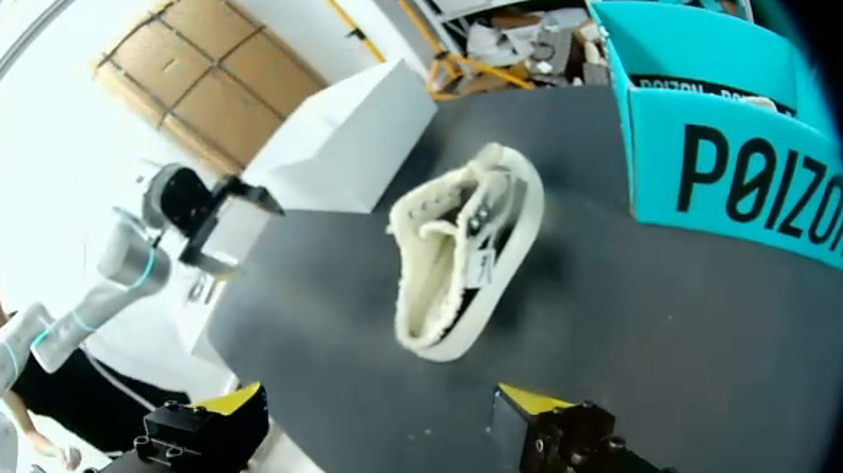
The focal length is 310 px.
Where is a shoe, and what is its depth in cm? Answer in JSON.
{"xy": [466, 228], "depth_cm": 24.4}
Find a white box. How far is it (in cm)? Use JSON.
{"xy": [331, 160], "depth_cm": 43.5}
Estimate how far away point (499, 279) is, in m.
0.290
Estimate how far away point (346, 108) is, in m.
0.669
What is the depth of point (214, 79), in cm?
109.6
